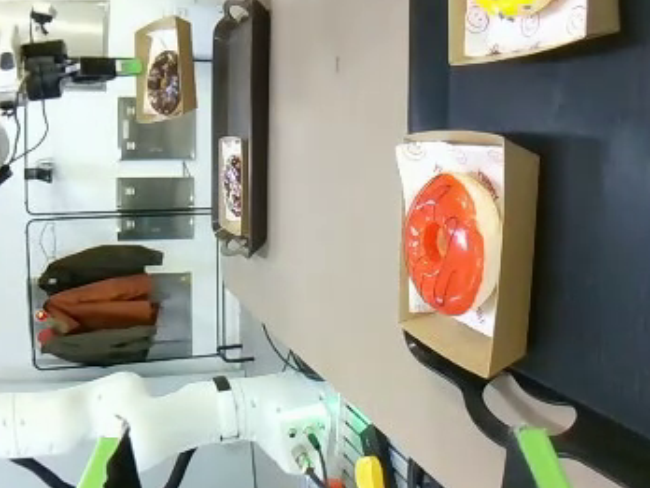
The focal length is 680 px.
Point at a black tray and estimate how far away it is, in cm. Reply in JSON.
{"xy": [253, 51], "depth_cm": 92.5}
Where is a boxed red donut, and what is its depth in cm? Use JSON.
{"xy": [467, 182], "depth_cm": 41.6}
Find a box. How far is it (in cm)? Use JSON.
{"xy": [480, 354], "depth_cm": 41.5}
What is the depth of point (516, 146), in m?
0.406
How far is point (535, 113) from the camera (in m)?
0.392
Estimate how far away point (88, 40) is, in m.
4.091
